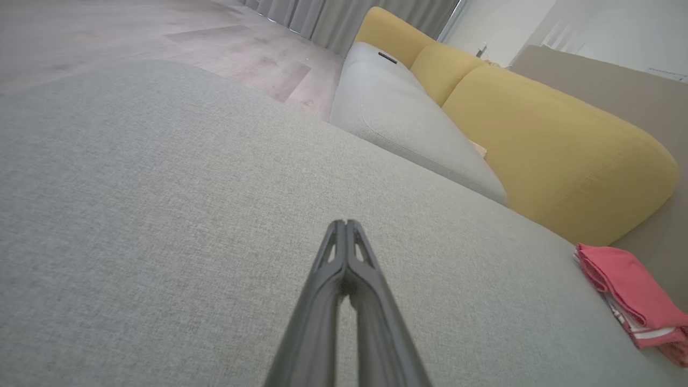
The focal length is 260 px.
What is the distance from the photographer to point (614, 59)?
128.4cm

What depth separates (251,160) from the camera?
0.886 ft

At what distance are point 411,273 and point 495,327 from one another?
100mm

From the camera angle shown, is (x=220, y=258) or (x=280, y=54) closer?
(x=220, y=258)

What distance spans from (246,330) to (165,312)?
47 mm

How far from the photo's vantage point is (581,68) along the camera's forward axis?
1171 mm

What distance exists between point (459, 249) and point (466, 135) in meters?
1.114

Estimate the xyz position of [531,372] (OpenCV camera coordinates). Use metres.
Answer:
(0.178, 0.159, 0.238)

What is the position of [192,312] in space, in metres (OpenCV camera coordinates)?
(-0.091, 0.065, 0.155)

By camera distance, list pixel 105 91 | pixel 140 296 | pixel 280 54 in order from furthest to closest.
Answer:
pixel 280 54 > pixel 105 91 > pixel 140 296

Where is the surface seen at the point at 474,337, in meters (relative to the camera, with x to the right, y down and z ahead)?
(0.119, 0.121, 0.235)

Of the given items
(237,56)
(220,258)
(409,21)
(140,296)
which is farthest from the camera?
(409,21)

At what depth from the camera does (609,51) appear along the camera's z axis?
1326mm

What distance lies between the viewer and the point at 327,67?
260.3cm

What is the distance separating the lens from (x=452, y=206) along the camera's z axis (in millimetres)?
400

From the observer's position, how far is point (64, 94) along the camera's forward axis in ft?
0.785

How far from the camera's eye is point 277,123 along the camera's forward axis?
36.2 cm

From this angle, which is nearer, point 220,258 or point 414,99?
point 220,258

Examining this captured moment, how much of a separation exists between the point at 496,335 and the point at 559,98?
40.12 inches

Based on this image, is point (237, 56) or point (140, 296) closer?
point (140, 296)

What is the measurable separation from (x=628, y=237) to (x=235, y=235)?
1123 millimetres

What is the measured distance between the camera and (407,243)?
28.2 centimetres

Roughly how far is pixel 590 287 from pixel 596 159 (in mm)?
432
